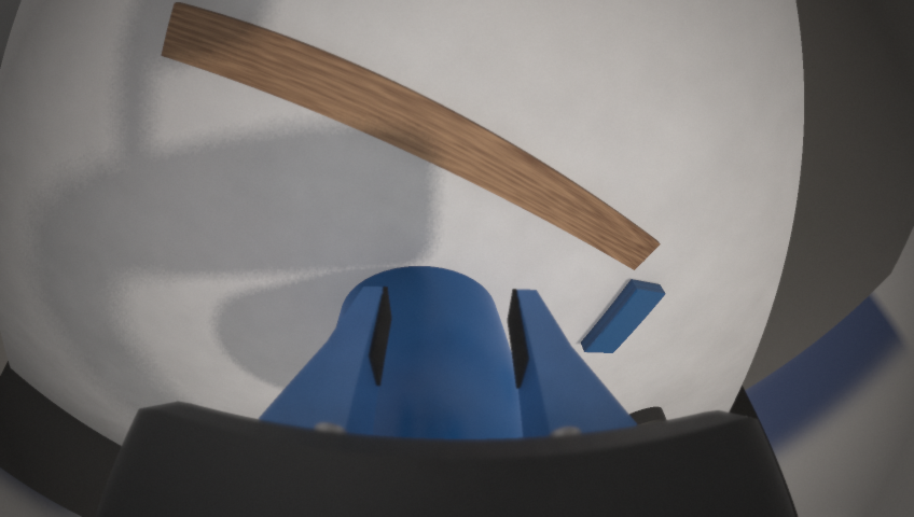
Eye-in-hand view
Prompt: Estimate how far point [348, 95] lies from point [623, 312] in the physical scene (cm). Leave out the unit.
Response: 18

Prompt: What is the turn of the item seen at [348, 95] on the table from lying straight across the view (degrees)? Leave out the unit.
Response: 31

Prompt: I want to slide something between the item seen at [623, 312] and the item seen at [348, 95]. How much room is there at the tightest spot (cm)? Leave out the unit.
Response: 1

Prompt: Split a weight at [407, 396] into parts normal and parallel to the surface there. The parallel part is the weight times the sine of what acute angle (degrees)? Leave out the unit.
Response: 88

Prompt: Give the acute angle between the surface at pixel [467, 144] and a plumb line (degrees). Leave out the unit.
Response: 90

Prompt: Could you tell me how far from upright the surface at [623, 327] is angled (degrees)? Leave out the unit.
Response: 90

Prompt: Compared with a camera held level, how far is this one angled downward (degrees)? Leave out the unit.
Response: 49

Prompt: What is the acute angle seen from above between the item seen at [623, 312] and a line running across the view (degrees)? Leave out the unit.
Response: 73

